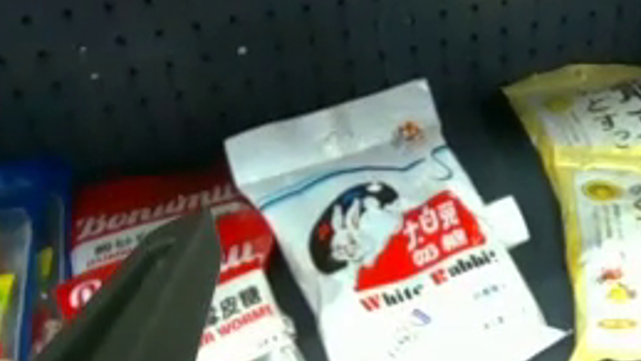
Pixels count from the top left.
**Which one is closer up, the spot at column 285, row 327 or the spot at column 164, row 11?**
spot at column 285, row 327

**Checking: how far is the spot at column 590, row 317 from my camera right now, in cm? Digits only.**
44.3

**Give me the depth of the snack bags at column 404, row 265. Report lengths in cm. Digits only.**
47.3

